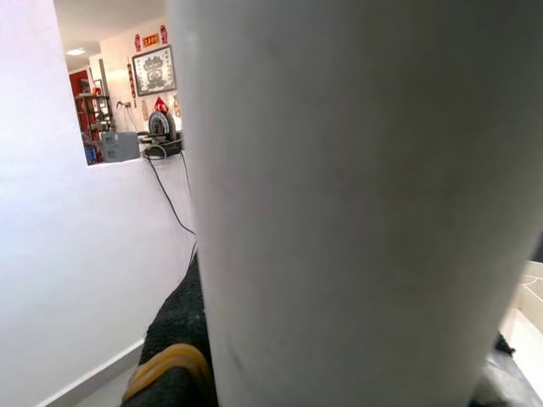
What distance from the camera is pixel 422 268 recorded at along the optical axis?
5.3 centimetres

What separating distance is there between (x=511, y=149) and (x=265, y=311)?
0.151 feet

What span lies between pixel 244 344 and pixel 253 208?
2.7 cm

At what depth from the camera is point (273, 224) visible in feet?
0.178

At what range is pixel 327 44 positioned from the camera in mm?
45

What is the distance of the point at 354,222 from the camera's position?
0.051 meters

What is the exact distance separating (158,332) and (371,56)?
0.063 metres

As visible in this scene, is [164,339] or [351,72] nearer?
[351,72]

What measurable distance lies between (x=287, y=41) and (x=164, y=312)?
58mm

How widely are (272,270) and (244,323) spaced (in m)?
0.013

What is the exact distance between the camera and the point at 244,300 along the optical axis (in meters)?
0.061

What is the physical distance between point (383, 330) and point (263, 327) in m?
0.021

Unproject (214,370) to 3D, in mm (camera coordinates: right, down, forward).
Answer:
(-12, 35, 69)

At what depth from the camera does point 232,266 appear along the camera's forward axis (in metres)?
0.061

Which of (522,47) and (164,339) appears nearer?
(522,47)

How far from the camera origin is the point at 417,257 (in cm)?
5.3

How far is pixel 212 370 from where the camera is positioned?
0.225ft

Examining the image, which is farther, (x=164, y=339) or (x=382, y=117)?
(x=164, y=339)

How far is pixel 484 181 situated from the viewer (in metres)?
0.050

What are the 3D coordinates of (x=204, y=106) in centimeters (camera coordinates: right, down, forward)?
(-1.1, -1.5, 5.5)

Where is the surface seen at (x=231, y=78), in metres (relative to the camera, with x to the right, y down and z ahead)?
(-0.006, -0.018, 0.051)
